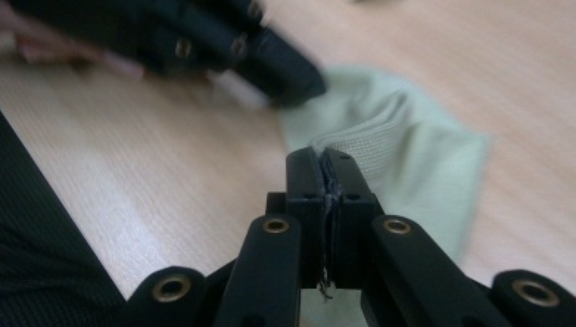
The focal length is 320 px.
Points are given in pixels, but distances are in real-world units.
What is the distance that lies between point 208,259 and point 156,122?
73 mm

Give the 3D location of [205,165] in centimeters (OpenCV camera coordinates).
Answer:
(-3.9, 0.1, 15.0)

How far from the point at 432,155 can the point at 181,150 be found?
11.8cm

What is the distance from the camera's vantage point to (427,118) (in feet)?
0.513

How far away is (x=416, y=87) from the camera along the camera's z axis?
16.7 cm

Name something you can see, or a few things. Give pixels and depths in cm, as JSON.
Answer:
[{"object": "pale green sock", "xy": [407, 143], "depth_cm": 14.6}]

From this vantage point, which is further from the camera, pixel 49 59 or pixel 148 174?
pixel 49 59

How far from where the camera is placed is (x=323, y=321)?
102 mm

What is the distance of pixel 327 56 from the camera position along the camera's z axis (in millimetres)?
176

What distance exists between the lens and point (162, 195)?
14.4 centimetres

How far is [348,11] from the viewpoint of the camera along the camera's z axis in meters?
0.191

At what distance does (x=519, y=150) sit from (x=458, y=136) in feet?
0.095

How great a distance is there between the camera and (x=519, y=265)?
0.429ft

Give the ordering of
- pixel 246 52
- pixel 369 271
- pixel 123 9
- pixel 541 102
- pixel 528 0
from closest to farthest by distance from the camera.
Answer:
pixel 369 271, pixel 123 9, pixel 246 52, pixel 541 102, pixel 528 0

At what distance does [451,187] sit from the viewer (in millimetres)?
144

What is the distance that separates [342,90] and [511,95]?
8.8 cm

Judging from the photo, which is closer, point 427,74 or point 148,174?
point 148,174

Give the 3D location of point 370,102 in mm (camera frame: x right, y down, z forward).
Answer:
(40, -30, 156)
